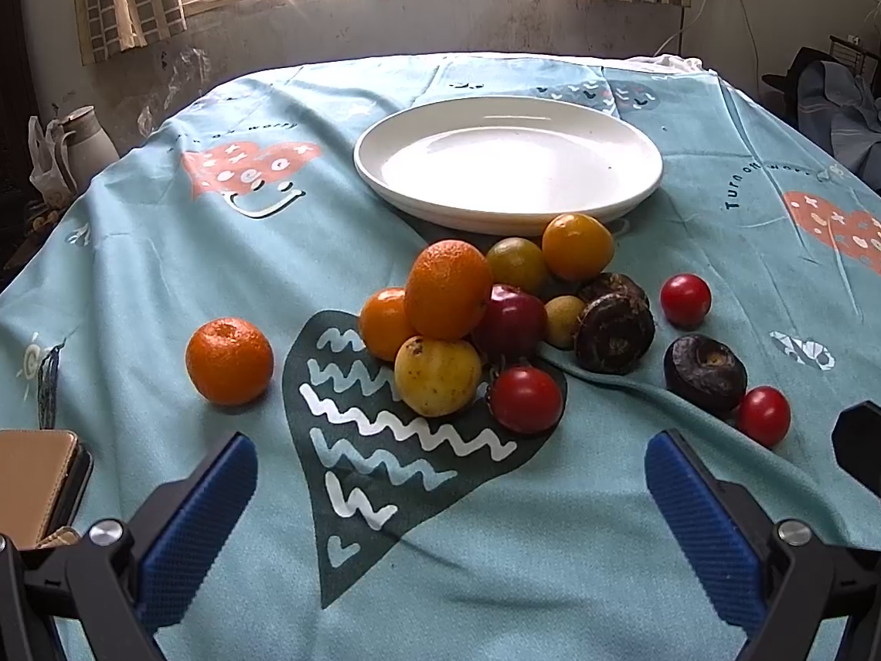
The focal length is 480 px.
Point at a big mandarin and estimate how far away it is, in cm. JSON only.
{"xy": [229, 359], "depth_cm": 20.9}
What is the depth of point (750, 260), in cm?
29.5
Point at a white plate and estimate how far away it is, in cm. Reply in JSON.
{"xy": [478, 163], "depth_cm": 40.7}
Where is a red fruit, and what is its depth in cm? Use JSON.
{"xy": [684, 296], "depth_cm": 24.9}
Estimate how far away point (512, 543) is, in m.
0.163
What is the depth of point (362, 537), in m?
0.171
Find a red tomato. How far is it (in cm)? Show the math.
Location: (525, 400)
Opposite edges: (488, 400), (562, 400)
Apparent span = 562 - 488 = 74 px
Real span ≈ 3.3 cm
Depth = focal length × real span / apparent span = 480 × 3.3 / 74 = 21.4 cm
